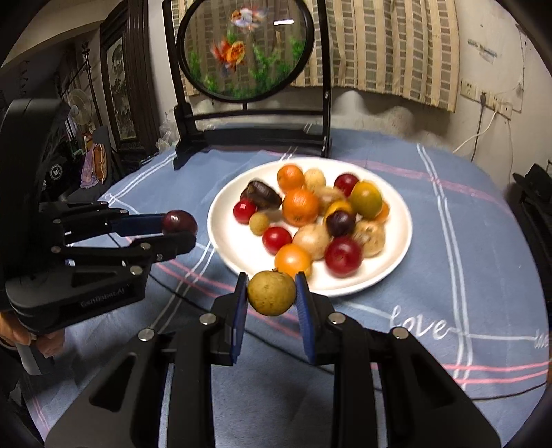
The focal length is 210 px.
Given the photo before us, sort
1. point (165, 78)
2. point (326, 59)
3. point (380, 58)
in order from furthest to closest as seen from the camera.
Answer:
point (165, 78), point (380, 58), point (326, 59)

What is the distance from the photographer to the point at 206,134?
0.469 meters

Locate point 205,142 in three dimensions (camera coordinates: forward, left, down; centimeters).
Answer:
(48.0, 16.9, -20.4)

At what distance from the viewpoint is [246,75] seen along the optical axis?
34.5cm

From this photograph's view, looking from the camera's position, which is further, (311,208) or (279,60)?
(279,60)

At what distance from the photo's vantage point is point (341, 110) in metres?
0.878

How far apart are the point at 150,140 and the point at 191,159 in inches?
45.17

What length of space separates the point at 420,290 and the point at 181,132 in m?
0.556

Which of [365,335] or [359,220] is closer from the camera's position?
[365,335]

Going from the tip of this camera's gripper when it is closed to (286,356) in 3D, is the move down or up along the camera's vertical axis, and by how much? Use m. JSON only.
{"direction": "down", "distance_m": 0.077}

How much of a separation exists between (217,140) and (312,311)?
0.477 metres

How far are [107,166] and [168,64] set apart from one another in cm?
103.2

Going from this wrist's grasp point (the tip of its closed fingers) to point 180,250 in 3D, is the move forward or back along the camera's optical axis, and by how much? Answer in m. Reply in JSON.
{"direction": "forward", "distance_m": 0.019}

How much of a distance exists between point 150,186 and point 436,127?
1130 mm

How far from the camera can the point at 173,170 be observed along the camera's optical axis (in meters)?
0.455

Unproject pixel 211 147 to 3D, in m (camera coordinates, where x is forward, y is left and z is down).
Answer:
(0.512, 0.161, -0.203)

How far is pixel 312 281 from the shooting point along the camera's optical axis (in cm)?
20.6

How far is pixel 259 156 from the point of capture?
0.437 meters

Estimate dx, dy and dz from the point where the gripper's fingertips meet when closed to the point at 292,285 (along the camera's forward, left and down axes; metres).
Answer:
(-0.015, -0.009, -0.003)

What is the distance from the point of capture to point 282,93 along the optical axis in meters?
0.929

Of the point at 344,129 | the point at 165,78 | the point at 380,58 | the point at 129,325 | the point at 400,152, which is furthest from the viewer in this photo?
the point at 165,78

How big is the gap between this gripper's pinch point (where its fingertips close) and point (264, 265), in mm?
99

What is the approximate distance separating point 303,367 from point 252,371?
44 millimetres

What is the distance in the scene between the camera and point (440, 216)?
9.60 inches

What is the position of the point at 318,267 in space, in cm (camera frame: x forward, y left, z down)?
(21.8, -4.8, 4.5)

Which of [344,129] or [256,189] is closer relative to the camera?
[256,189]

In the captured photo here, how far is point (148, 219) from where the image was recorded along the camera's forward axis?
15.5cm
